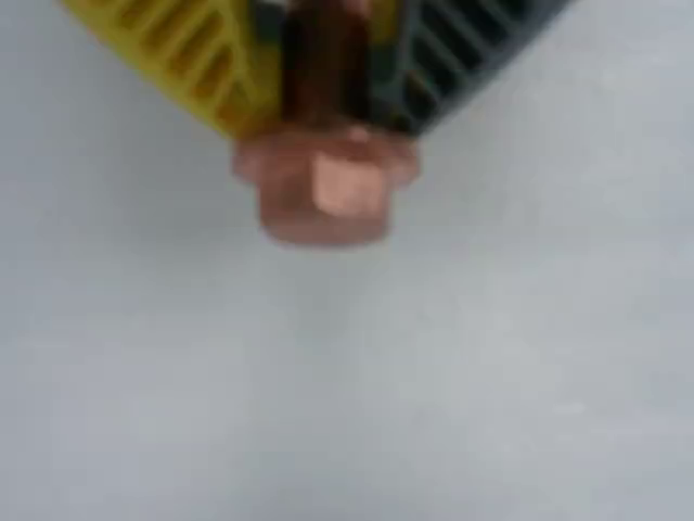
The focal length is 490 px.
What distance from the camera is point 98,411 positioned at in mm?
172

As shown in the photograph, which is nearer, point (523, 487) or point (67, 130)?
point (523, 487)

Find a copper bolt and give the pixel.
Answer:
(326, 190)

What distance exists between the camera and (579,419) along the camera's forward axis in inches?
5.99

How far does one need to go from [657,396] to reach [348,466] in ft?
0.32

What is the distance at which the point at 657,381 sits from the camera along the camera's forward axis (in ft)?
0.50

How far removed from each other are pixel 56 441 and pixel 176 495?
0.159 feet

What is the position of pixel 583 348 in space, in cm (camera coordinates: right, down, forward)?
(7.7, 2.8, 15.9)

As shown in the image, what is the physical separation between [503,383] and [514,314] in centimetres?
2.4

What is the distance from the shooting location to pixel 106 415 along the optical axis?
6.75 inches

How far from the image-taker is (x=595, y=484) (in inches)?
5.71

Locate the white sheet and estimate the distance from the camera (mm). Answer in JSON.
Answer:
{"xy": [347, 413], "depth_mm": 161}

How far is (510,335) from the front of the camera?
0.16 meters

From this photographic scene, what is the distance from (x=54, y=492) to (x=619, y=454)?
0.18 metres

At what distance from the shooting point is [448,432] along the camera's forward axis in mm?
155

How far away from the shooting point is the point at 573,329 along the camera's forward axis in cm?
16.2

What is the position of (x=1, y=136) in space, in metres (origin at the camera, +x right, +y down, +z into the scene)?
(-0.146, -0.053, 0.207)

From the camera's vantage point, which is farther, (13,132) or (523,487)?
(13,132)
